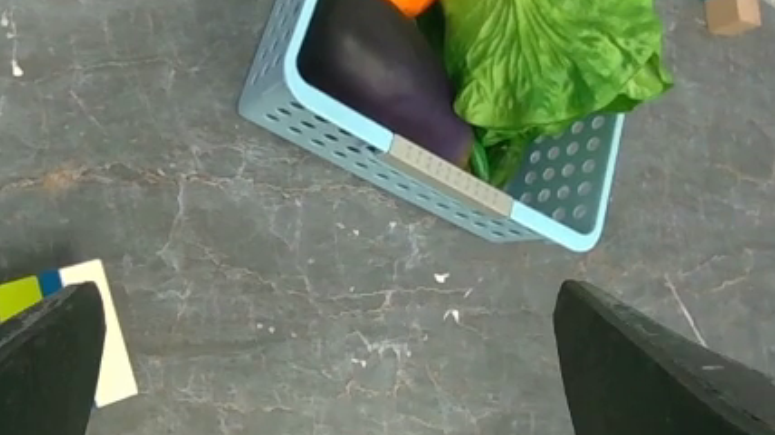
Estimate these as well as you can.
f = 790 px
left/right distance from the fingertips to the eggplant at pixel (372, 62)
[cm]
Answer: Measured sideways from the fingers, the position of the eggplant at pixel (372, 62) is 2.0 cm right.
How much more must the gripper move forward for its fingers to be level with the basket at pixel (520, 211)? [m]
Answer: Depth-wise, along the approach, the basket at pixel (520, 211) lies in front of the fingers by 0.179 m.
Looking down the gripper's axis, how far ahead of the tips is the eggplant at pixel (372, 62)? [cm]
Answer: The gripper's remaining advance to be level with the eggplant at pixel (372, 62) is 22.3 cm.
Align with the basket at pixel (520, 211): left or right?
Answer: To center on the basket at pixel (520, 211), the arm must translate right.
